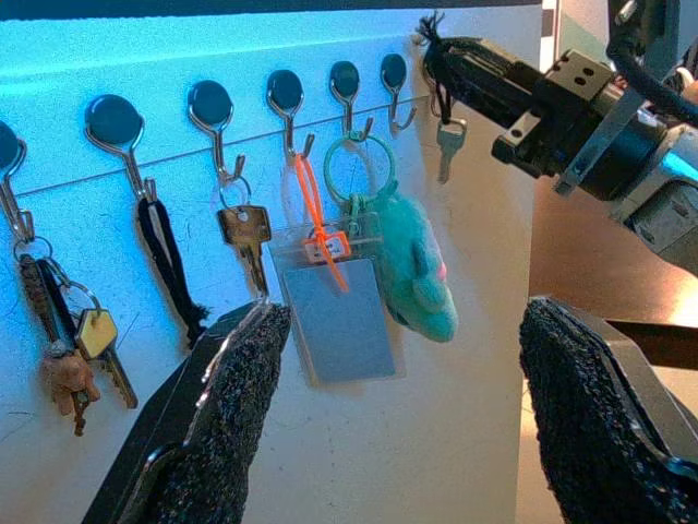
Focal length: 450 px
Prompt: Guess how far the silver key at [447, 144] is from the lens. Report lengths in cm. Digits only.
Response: 30.8

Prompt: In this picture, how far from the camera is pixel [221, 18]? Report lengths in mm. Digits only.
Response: 188

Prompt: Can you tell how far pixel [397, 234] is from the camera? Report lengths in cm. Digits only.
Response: 25.3

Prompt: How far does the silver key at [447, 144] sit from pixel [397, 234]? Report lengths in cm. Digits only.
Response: 9.5

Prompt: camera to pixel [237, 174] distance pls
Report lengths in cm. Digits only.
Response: 20.5

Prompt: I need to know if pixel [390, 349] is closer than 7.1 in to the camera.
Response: nope

